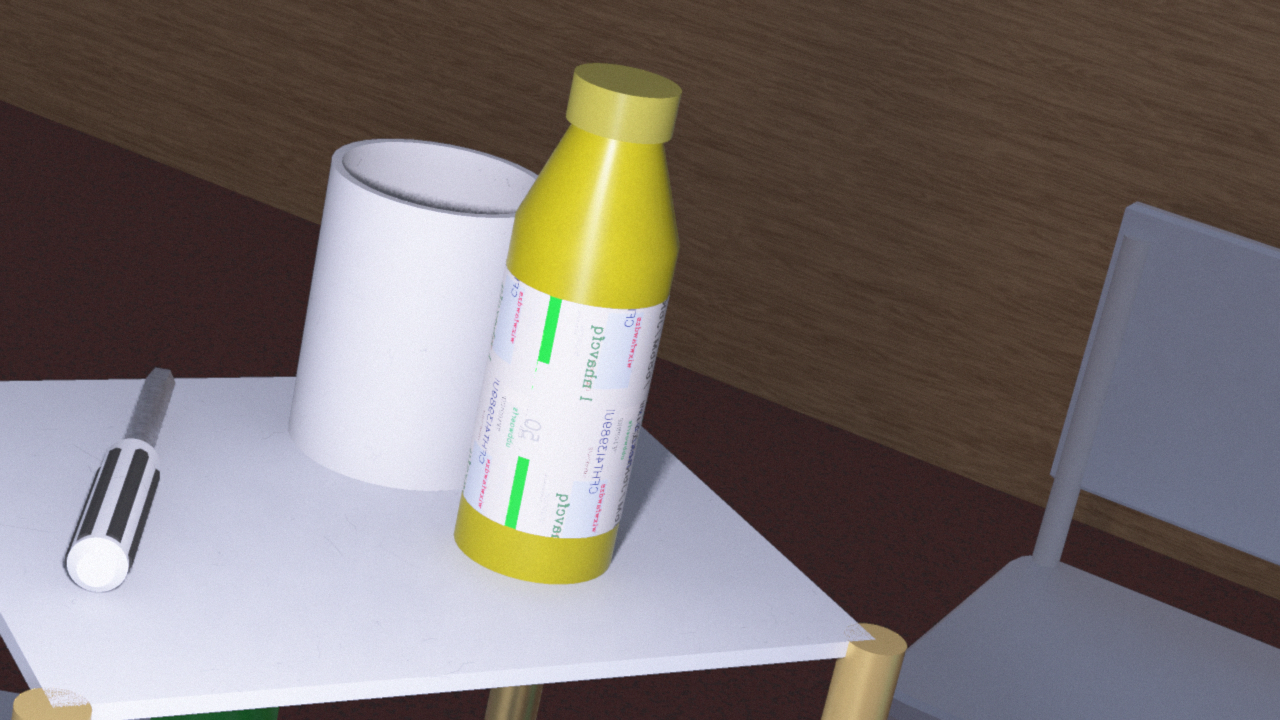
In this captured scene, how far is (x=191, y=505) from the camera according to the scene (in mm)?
716

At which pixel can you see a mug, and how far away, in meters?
(403,309), 0.734 meters

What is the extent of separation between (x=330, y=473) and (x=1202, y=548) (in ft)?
10.61

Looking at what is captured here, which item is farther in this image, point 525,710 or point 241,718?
point 241,718

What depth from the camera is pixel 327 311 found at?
747 millimetres

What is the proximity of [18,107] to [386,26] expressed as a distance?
871 millimetres

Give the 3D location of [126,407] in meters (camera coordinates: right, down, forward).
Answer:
(-0.158, 0.015, 0.769)

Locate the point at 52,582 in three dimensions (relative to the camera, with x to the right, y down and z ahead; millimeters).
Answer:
(-154, 58, 658)

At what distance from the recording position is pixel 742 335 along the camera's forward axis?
4133mm

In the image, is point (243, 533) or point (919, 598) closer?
point (243, 533)

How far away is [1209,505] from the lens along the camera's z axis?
248.9 cm

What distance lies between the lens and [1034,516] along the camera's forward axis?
390.4 centimetres

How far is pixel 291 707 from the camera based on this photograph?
2918 millimetres

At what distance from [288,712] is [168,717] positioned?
177.1 cm

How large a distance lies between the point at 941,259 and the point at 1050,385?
0.854ft

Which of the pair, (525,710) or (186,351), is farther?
(186,351)

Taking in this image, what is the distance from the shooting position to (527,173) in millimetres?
774

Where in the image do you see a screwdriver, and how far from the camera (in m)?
(121, 495), 0.675 m

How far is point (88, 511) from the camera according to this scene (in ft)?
2.19
